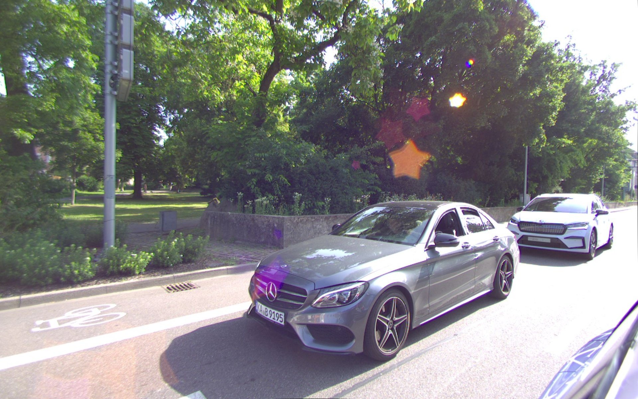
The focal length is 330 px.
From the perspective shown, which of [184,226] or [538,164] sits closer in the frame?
[184,226]

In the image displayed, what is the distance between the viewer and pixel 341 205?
37.4 ft

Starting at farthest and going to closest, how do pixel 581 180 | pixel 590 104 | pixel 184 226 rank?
pixel 581 180
pixel 590 104
pixel 184 226

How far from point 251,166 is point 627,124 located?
3474 centimetres

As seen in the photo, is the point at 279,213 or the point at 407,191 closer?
the point at 279,213

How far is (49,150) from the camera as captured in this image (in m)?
22.6

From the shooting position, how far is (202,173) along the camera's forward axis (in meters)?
22.7

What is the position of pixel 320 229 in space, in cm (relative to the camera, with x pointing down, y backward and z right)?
(89, -912, 16)

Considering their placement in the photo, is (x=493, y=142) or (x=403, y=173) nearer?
(x=403, y=173)

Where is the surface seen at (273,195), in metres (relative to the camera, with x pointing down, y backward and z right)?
(-0.01, -9.66, -1.20)

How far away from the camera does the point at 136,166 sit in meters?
36.4

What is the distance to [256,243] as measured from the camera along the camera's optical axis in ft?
28.4

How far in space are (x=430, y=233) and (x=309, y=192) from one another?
6018mm

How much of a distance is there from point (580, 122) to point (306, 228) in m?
25.9

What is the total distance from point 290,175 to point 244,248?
303cm

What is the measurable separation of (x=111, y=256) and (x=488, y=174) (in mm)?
19939

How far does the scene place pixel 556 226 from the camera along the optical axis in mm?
8107

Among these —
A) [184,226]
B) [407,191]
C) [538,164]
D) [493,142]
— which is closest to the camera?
[184,226]

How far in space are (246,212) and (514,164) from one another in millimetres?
18243

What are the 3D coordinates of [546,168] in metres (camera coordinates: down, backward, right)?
(-1.78, -22.41, 15.75)

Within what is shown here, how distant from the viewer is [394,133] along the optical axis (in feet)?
49.4

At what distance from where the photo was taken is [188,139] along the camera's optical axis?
75.5 feet

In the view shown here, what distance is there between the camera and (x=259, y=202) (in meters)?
9.10
